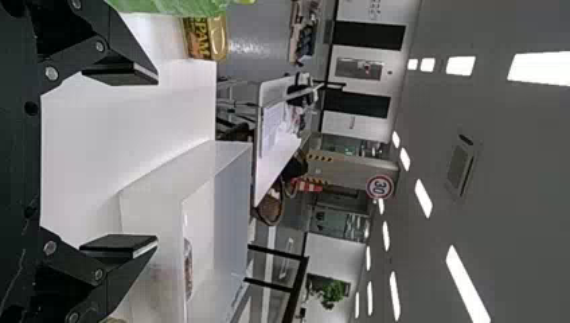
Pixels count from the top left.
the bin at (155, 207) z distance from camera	34.9 centimetres
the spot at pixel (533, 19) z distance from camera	300.6 centimetres
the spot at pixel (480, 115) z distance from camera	379.8 centimetres
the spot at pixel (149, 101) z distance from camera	39.8 centimetres
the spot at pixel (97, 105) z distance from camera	31.5 centimetres
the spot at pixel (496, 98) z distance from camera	344.7 centimetres
